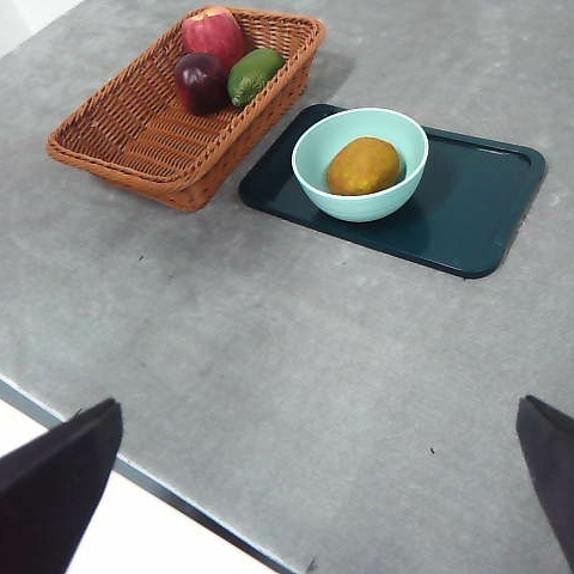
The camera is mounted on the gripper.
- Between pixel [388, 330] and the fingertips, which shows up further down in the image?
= The fingertips
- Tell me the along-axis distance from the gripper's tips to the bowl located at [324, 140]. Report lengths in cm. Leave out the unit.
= 41.8
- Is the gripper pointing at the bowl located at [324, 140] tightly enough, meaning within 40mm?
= Yes
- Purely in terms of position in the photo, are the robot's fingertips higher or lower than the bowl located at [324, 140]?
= Lower
